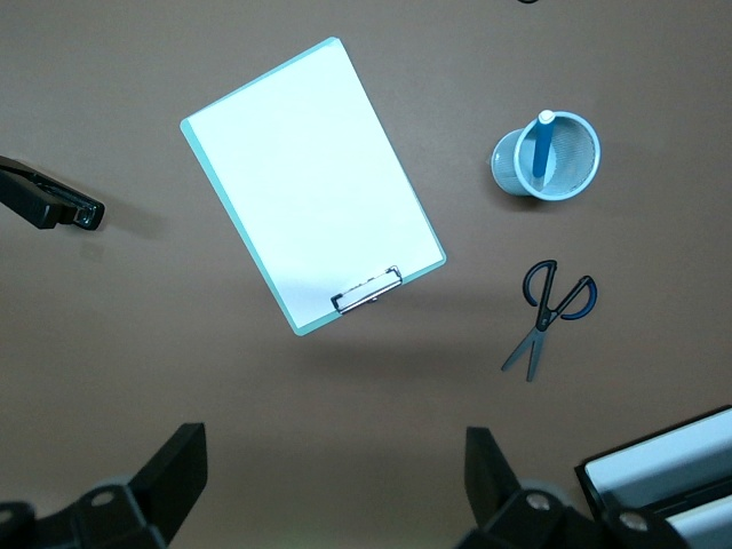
Comparing the point at (56,492) and the point at (102,61), the more distant object is the point at (56,492).
The range from the camera to the point at (162,301) is 58 cm.
Seen from the camera, the point at (601,205) lies at a depth of 56 cm.
The point at (486,230) appears at a camera distance of 56 cm.
Relative to the camera, the point at (674,284) sits at a depth of 57 cm.
The segment joining the point at (486,230) and the point at (601,205) has a length of 15 cm.
The point at (102,61) and the point at (30,117) sit about 12 cm from each other.
